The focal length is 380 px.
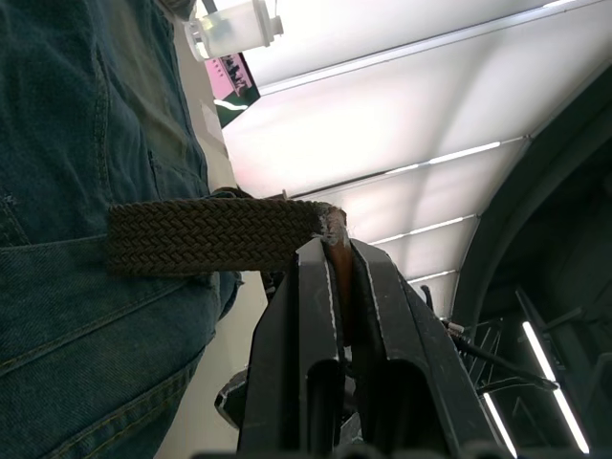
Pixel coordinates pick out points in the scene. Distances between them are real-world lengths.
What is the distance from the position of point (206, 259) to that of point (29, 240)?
0.077 m

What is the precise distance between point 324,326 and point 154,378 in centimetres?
14.5

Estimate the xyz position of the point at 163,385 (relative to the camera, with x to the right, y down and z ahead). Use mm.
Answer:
(-67, 79, 183)

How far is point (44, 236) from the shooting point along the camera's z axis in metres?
0.166

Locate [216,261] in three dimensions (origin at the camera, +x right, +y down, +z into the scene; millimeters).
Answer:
(-33, 14, 145)

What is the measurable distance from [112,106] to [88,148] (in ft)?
0.161

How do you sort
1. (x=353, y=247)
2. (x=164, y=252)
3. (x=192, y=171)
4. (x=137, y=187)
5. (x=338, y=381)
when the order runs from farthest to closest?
(x=192, y=171) > (x=137, y=187) > (x=164, y=252) > (x=353, y=247) > (x=338, y=381)

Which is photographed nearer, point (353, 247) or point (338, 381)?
point (338, 381)

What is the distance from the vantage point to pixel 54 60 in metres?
0.199

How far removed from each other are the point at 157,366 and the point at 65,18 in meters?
0.200

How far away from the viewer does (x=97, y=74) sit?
23.7 cm

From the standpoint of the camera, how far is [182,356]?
0.204m

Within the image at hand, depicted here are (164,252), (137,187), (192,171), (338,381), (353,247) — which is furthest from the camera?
(192,171)

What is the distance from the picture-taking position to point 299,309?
6.8 centimetres

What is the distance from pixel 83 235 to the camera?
0.192m

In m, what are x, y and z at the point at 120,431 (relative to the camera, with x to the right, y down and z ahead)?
(-0.075, 0.086, 0.155)

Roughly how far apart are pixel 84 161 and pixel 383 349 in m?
0.208

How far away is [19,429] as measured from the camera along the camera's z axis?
116 millimetres

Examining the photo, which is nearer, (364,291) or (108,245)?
(364,291)

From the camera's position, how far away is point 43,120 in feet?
0.596

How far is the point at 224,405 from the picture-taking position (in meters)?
0.197

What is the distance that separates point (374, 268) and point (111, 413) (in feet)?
0.439

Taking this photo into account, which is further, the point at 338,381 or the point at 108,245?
the point at 108,245
